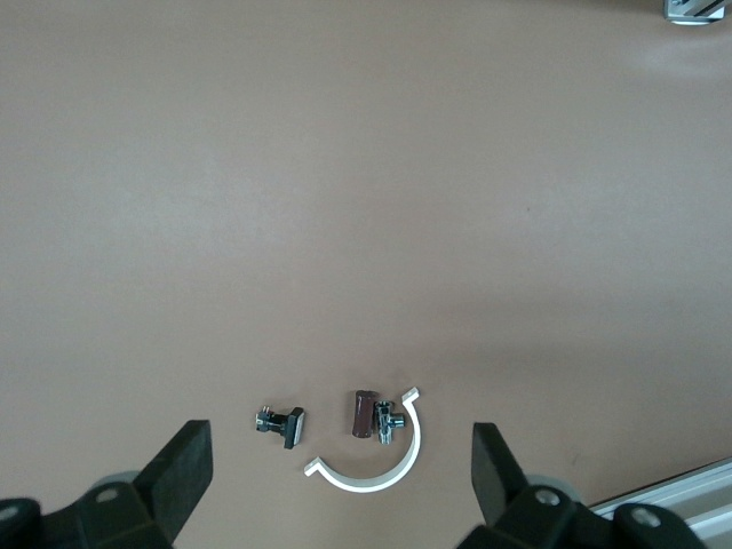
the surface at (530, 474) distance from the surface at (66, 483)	679 millimeters
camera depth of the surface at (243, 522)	649 millimeters
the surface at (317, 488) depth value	650 millimeters
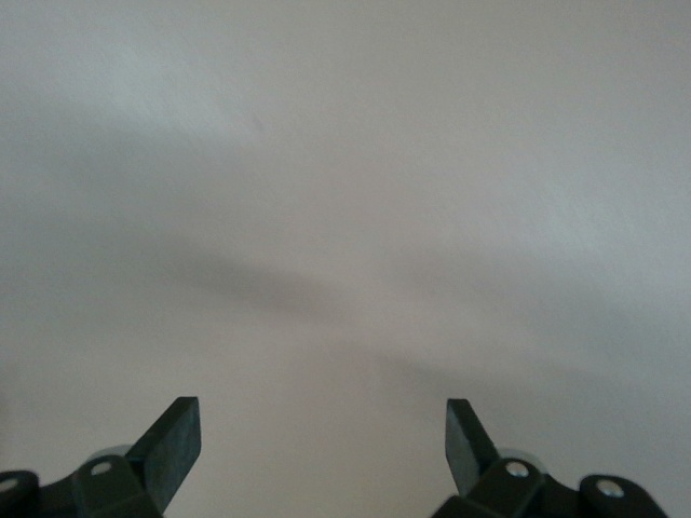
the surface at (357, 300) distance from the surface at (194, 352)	122 millimeters
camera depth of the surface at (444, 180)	269 millimeters
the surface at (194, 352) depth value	296 millimeters
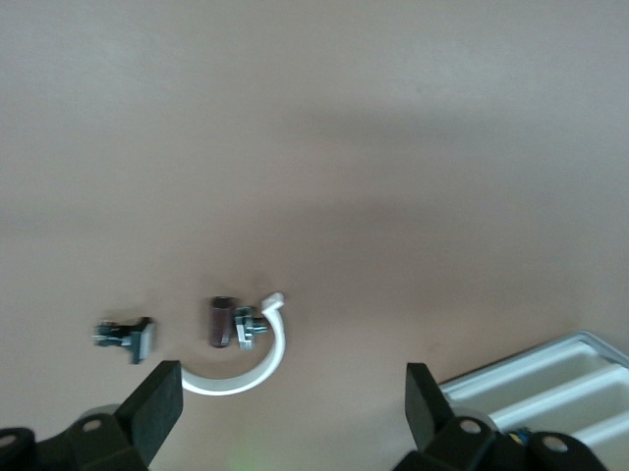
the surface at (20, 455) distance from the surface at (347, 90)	416 millimeters
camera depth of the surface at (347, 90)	429 millimeters
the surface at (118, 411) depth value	118 millimeters
